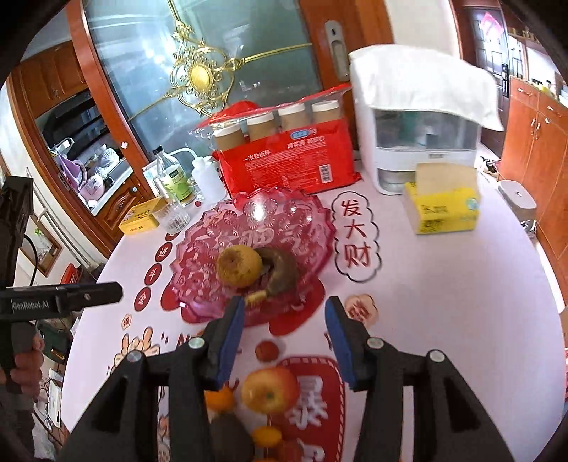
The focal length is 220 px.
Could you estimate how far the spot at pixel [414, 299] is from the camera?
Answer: 262 mm
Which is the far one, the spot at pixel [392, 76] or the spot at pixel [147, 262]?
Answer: The spot at pixel [147, 262]
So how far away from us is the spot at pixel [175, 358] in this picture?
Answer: 67 mm
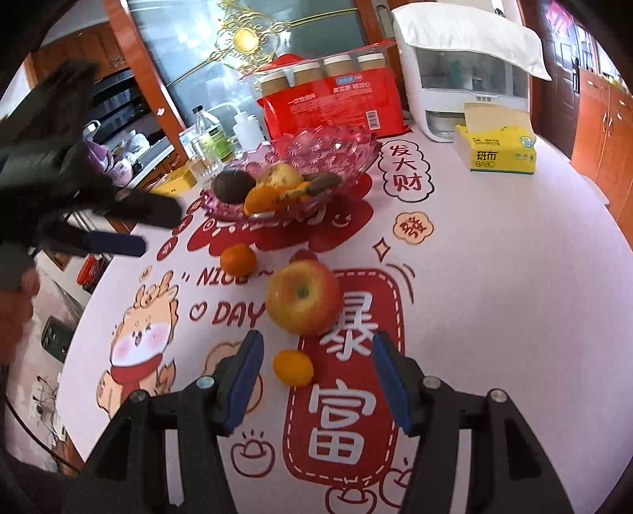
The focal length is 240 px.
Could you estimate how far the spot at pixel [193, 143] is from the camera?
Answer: 565 mm
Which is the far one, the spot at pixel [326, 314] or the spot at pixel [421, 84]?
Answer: The spot at pixel [421, 84]
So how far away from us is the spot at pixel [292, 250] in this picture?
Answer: 300 mm
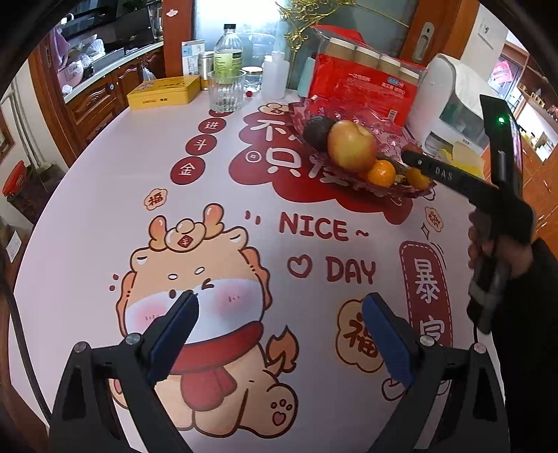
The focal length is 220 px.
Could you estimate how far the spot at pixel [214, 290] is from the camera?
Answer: 214 mm
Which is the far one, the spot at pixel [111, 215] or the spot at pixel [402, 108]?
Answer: The spot at pixel [402, 108]
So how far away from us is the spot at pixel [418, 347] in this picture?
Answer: 64 mm
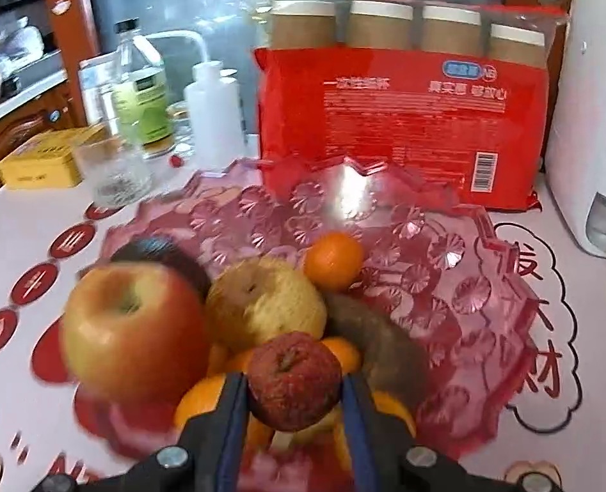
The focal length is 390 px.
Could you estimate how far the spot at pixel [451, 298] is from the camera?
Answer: 242 mm
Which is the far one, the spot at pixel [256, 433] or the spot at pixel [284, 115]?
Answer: The spot at pixel [284, 115]
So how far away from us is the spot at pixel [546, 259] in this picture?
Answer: 312 mm
